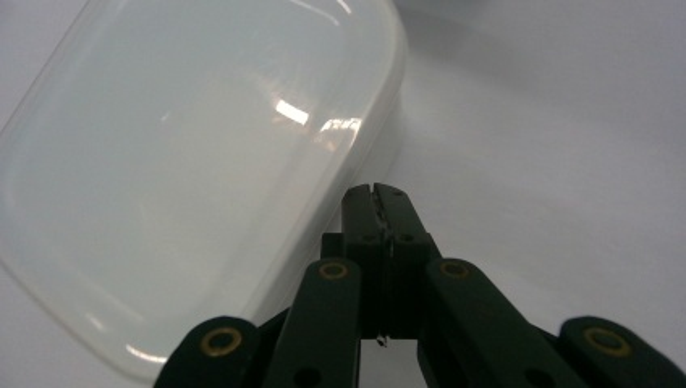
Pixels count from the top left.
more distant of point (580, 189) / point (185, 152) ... Point (185, 152).
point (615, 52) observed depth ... 0.14 m.
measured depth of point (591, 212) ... 0.13 m.
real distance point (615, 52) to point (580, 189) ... 0.06 m.
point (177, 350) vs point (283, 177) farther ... Point (283, 177).
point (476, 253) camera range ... 0.14 m.
